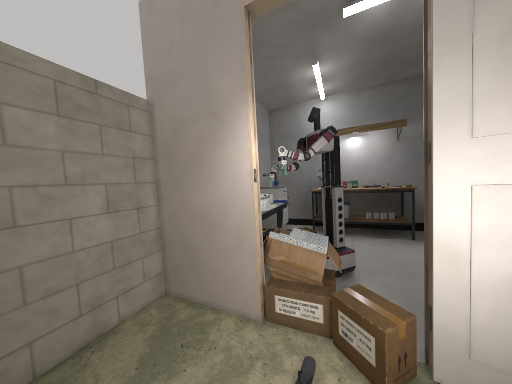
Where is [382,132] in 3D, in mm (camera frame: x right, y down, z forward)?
(2175, -1023, 3130)

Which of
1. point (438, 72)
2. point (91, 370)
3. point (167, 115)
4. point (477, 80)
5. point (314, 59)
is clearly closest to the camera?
point (477, 80)

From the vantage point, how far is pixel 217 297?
139.2 centimetres

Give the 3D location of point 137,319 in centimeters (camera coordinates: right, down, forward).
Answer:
(-86.9, 93.4, 133.4)

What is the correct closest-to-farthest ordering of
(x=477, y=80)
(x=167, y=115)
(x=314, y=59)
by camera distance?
(x=477, y=80), (x=167, y=115), (x=314, y=59)

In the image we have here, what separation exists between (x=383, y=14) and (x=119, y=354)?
341.1cm

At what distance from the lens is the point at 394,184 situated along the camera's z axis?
10.212 ft

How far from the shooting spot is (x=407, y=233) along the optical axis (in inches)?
115.05

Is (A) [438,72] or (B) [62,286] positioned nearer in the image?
(A) [438,72]

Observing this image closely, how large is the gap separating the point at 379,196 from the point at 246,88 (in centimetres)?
313.0

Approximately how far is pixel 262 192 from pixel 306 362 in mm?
2333

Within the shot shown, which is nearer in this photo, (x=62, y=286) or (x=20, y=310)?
(x=20, y=310)

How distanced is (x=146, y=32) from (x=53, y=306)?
2.026 meters

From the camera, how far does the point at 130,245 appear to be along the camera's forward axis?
4.538 ft

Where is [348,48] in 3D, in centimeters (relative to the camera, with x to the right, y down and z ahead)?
(111.4, -172.9, 219.3)

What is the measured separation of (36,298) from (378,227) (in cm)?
404.7

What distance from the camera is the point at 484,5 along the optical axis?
25.88 inches

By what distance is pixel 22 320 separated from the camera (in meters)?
0.910

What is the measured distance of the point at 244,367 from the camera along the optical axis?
0.945m

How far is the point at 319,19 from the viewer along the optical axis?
1.771 m

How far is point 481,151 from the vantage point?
69.0 cm

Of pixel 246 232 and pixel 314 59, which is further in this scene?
pixel 314 59

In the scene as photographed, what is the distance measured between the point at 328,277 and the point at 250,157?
1000 mm
